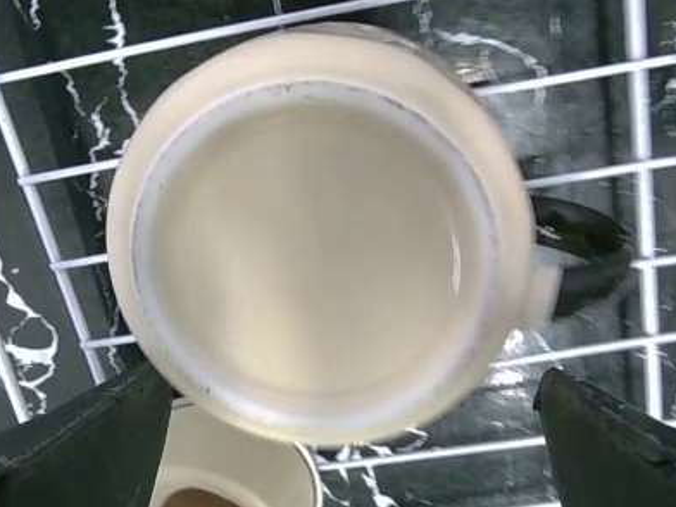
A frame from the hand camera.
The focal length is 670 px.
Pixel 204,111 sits 4.7 inches from the camera.
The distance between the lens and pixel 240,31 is 8.7 inches.
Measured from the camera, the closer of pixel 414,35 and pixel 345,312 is pixel 345,312.
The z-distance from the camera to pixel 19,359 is 10.1 inches.
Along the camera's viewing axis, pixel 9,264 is 9.7 inches out.
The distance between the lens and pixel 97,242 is 9.5 inches.
